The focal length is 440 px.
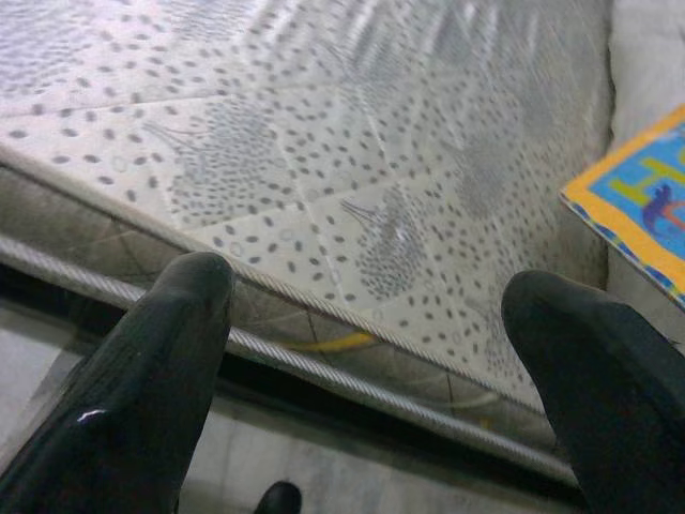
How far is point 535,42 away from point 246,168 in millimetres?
487

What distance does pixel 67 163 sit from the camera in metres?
0.291

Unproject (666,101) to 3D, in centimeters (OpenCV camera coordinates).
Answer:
(40.2, -19.4, 53.8)

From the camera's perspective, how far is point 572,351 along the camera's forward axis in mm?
77

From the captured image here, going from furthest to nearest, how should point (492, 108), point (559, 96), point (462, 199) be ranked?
point (559, 96) → point (492, 108) → point (462, 199)

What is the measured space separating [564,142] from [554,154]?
0.115 feet

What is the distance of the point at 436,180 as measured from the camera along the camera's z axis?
17.25 inches

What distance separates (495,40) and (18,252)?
564mm

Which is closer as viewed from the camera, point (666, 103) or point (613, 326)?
point (613, 326)

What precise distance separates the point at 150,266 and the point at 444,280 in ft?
0.838

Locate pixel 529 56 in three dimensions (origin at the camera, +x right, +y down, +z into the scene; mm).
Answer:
(250, -271, 583)

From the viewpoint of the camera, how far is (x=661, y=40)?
593mm

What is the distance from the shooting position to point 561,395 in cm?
8.2

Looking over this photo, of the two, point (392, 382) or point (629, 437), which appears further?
point (392, 382)

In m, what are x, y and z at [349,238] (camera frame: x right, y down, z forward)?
(0.004, -0.016, 0.374)

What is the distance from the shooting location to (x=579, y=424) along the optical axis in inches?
2.99

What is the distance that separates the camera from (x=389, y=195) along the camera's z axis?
40.6cm

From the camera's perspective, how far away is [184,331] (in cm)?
7.2

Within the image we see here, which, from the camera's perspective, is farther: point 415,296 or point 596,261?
point 596,261

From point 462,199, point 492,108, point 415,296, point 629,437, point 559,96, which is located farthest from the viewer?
point 559,96

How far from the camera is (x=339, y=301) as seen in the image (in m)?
0.356

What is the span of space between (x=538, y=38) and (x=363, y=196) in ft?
1.384

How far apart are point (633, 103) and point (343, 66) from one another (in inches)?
16.67
